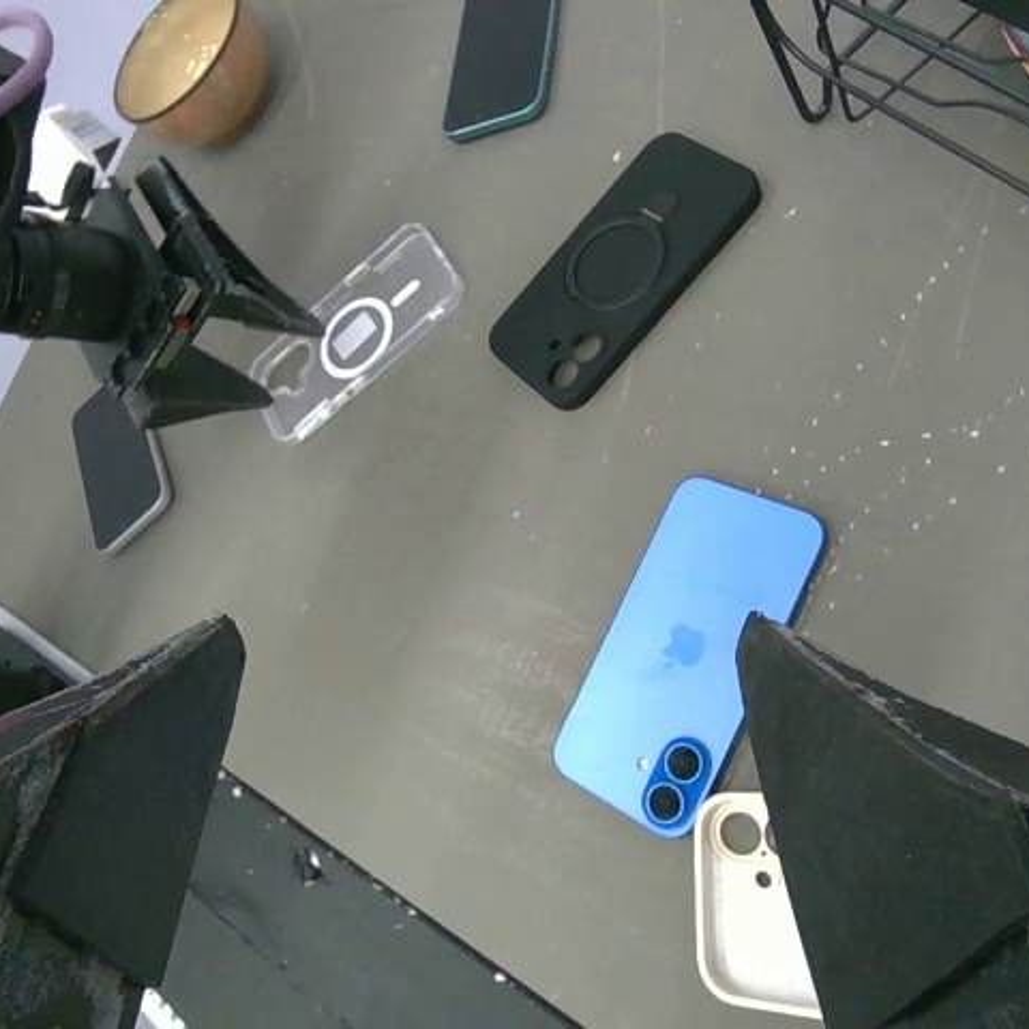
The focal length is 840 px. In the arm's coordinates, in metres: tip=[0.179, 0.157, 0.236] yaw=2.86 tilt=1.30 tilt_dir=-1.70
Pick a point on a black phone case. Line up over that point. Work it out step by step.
Black phone case: at (684, 198)
Going straight down, the gripper lands at: (773, 760)
Error right in the picture ~ -0.008 m
Error up in the picture ~ 0.273 m
Picture right, in the arm's axes = (cos(yaw), sin(yaw)) = (cos(2.86), sin(2.86)) = (-0.961, 0.278)
Picture up, in the arm's axes = (-sin(yaw), cos(yaw)) = (-0.278, -0.961)
Move = error right * picture right + error up * picture up = -0.008 * (-0.961, 0.278) + 0.273 * (-0.278, -0.961) = (-0.068, -0.265) m
Goal = tip + move = (0.179, 0.157) + (-0.068, -0.265) = (0.111, -0.108) m
Length of the move = sqrt((-0.068)**2 + (-0.265)**2) = 0.274 m
Lined up already (within 0.02 m)? 0.274 >= 0.02, so no
